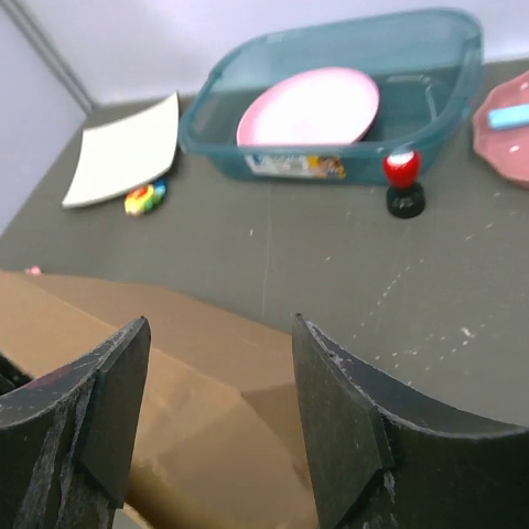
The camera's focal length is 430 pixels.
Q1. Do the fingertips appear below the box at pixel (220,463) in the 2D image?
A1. no

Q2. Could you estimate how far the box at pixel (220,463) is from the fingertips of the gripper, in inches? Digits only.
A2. 2.5

